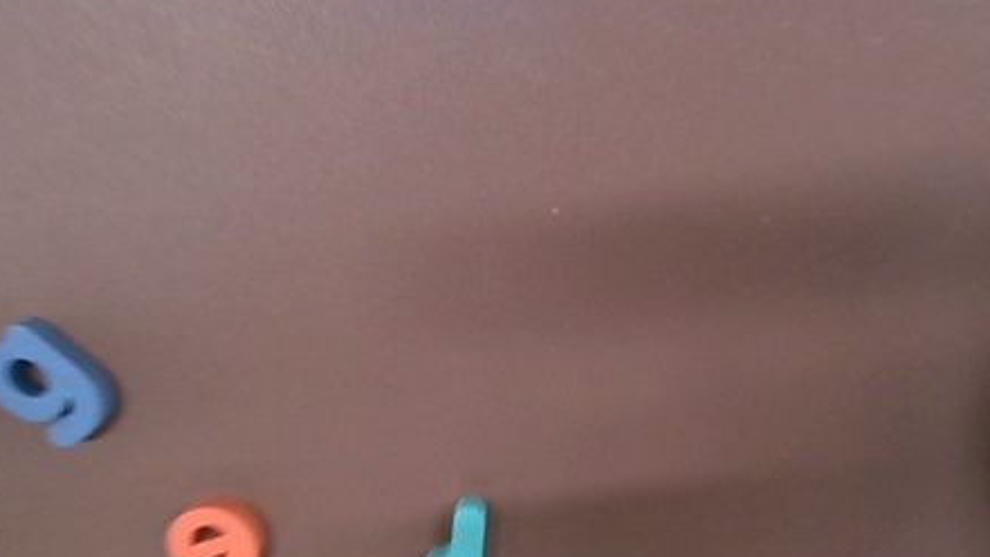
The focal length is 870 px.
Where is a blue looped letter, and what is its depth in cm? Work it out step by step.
Location: (34, 371)
Endpoints: (20, 417), (77, 348)
Size in pixels = √((77 − 20)² + (417 − 348)²) = 89 px
Real size ≈ 2.5 cm
Depth = focal length × real size ÷ size in pixels = 870 × 2.5 ÷ 89 = 24.4 cm
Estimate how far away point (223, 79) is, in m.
0.217
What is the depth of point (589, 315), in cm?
23.8
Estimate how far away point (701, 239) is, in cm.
23.1
